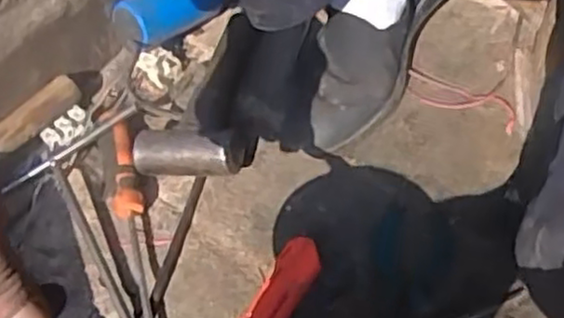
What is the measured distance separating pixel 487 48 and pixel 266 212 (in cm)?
27.8

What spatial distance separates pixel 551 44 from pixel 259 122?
0.271 meters

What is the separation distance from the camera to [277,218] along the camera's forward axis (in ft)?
1.939

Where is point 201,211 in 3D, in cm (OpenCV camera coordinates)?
(-7.0, 4.5, 60.2)

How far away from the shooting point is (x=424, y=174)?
0.598m

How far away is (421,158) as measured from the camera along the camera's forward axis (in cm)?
61.0

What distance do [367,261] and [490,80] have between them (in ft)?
0.741

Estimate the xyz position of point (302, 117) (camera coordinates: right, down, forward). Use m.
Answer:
(0.018, -0.038, 0.629)

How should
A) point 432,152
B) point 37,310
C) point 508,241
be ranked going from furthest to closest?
point 432,152, point 508,241, point 37,310

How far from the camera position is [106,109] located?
26.13 inches

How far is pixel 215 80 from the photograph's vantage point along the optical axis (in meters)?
0.659

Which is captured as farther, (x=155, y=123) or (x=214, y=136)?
(x=155, y=123)

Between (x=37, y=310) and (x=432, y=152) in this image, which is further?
(x=432, y=152)

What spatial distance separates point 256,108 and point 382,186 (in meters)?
0.147

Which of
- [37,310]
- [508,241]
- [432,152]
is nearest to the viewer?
[37,310]

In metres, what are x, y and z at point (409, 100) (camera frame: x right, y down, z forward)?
(0.119, -0.055, 0.653)

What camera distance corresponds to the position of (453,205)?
0.581 metres

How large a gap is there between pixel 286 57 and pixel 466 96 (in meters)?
0.180

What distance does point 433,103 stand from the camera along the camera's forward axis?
2.136 ft

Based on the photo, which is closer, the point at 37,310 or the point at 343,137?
the point at 37,310

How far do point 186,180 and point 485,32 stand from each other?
334 millimetres

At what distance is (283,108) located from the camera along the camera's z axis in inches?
26.13

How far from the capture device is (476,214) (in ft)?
1.880
